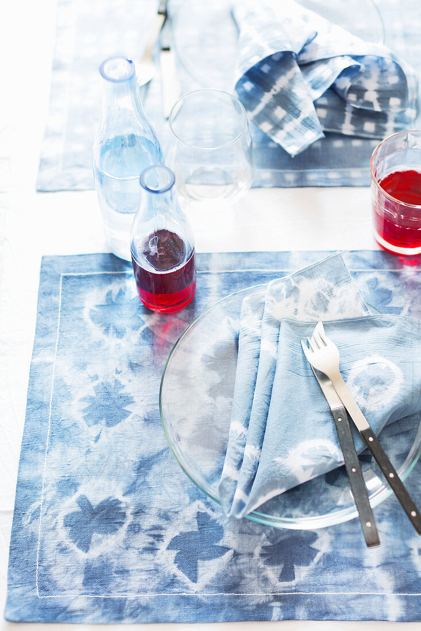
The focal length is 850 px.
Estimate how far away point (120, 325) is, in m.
0.843
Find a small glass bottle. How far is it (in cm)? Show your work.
Location: (121, 151)
Edge pixels: (121, 257), (123, 57)
Apparent size = √((123 - 121)² + (257 - 57)²) = 200 px
Actual size ≈ 19.2 cm
Depth = focal length × actual size / apparent size = 850 × 19.2 / 200 = 81.6 cm
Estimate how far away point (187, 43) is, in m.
0.973
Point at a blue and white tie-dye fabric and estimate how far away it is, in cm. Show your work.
Location: (263, 352)
Edge pixels: (219, 499), (331, 256)
Apparent size = √((331 - 219)² + (499 - 256)²) = 268 px
Actual size ≈ 24.2 cm
Depth = focal length × actual size / apparent size = 850 × 24.2 / 268 = 76.8 cm
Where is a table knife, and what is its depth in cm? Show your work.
Location: (350, 460)
Edge pixels: (312, 366), (375, 545)
Apparent size = √((375 - 312)² + (545 - 366)²) = 190 px
Actual size ≈ 15.7 cm
Depth = focal length × actual size / apparent size = 850 × 15.7 / 190 = 70.2 cm
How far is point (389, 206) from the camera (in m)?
0.832
